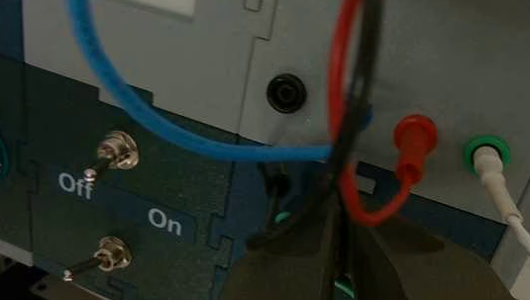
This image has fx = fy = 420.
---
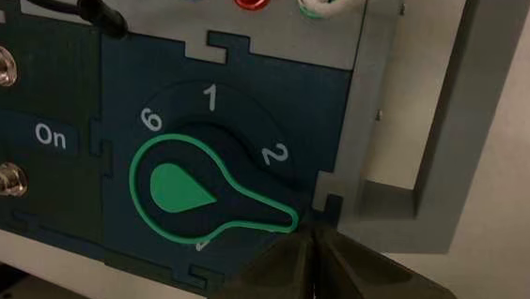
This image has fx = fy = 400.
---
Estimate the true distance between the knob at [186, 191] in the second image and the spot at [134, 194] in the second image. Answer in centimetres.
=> 2.2
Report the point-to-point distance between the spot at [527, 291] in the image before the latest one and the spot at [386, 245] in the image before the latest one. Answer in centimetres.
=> 11.6
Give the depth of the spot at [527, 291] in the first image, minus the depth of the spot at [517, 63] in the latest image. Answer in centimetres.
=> -2.8
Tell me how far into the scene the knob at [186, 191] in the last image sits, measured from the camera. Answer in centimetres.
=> 14.3
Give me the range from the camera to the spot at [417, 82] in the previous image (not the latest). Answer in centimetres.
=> 12.8
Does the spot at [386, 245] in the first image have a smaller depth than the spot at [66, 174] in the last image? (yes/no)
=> yes
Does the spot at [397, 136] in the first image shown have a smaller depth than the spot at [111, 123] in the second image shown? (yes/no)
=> yes
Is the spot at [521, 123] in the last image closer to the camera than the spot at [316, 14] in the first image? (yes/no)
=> no
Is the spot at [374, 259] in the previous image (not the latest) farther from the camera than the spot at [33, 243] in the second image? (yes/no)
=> no
